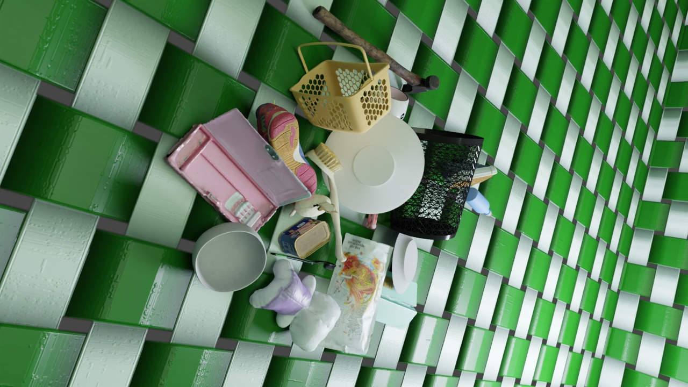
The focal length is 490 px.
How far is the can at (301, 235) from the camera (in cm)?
104.8
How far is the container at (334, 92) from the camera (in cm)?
97.8
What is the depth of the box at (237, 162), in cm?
91.4
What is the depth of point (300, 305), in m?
1.008
